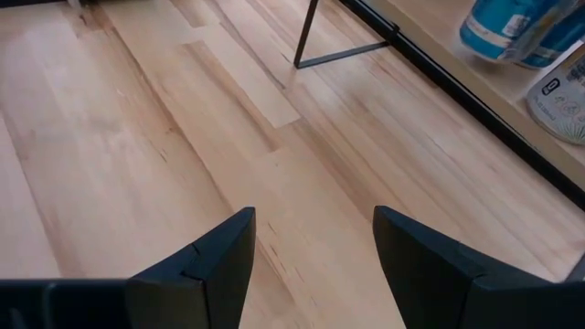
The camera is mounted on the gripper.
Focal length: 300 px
If an object at the centre and the can seen at x=555, y=97 were listed from right to left, would the can seen at x=555, y=97 be listed after or before the centre object? Before.
Is a rightward move in the image the correct choice for getting from the thin black leg seen at x=302, y=64 to the can seen at x=555, y=97? Yes.
Is the sign of range_to(the thin black leg seen at x=302, y=64) minus range_to(the can seen at x=555, y=97) positive or negative? Positive.
